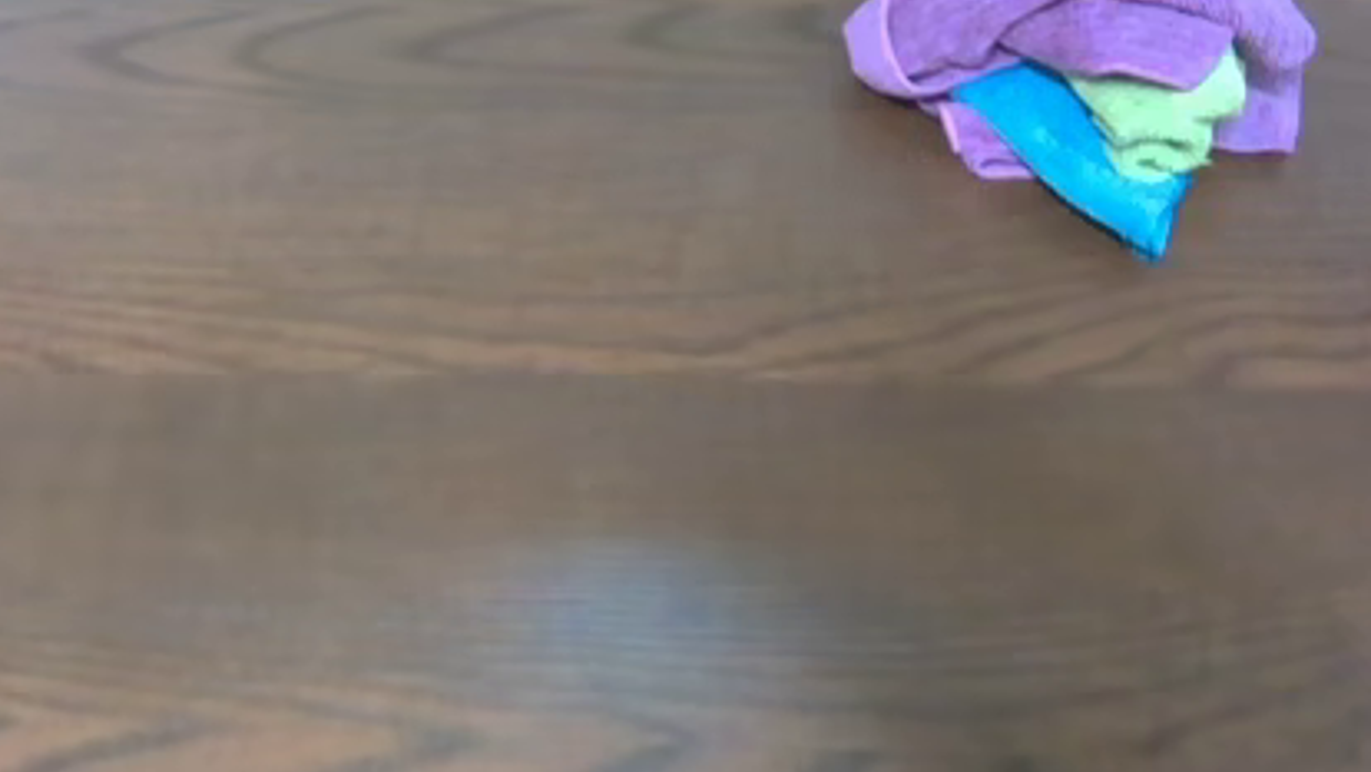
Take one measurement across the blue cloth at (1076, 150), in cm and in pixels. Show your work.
Actual span: about 12.1 cm
Opposite edges: (982, 77), (1171, 223)
Apparent span = sqrt((1171 - 982)^2 + (223 - 77)^2) = 239 px
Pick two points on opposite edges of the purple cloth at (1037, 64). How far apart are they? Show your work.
Actual span: about 21.6 cm
Opposite edges: (852, 64), (1303, 64)
Apparent span = 1303 - 852 = 451 px
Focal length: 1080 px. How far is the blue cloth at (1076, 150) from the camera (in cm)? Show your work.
Depth = focal length * actual span / apparent span = 1080 * 12.1 / 239 = 54.7 cm
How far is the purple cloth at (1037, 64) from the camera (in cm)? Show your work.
Depth = focal length * actual span / apparent span = 1080 * 21.6 / 451 = 51.7 cm
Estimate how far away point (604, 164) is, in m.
0.581
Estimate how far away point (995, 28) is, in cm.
52.6
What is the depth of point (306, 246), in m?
0.561
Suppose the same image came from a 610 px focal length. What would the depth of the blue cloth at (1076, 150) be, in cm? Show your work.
Depth = focal length * actual span / apparent span = 610 * 12.1 / 239 = 30.9 cm
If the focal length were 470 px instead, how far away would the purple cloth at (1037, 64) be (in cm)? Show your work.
Depth = focal length * actual span / apparent span = 470 * 21.6 / 451 = 22.5 cm
